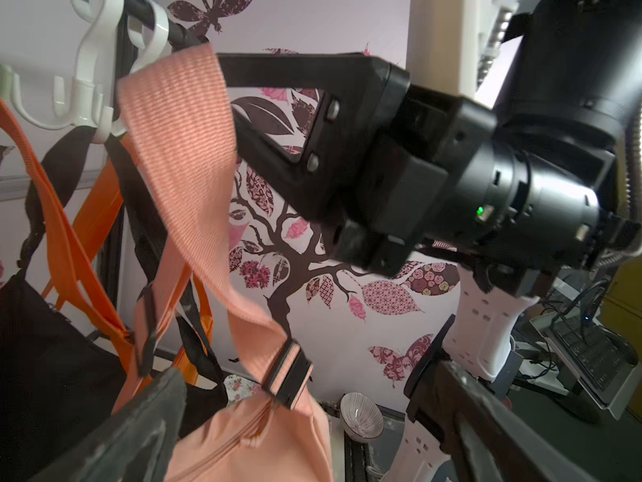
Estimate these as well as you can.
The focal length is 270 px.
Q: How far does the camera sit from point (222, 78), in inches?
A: About 3.9 inches.
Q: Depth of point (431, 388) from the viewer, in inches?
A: 14.4 inches from the camera.
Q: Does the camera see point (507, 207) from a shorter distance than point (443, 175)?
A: no
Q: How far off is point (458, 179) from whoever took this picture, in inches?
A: The depth is 3.9 inches.
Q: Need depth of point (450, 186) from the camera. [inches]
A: It's about 3.9 inches away.
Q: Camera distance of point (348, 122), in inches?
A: Roughly 4.2 inches from the viewpoint.
